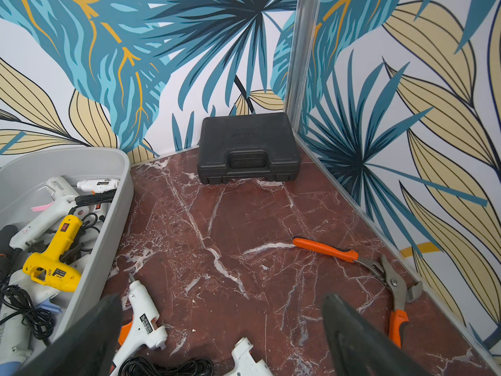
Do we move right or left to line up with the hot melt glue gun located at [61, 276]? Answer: Left
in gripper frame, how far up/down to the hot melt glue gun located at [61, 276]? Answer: Down by 197 mm
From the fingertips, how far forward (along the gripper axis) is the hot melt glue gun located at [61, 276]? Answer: Around 188 mm
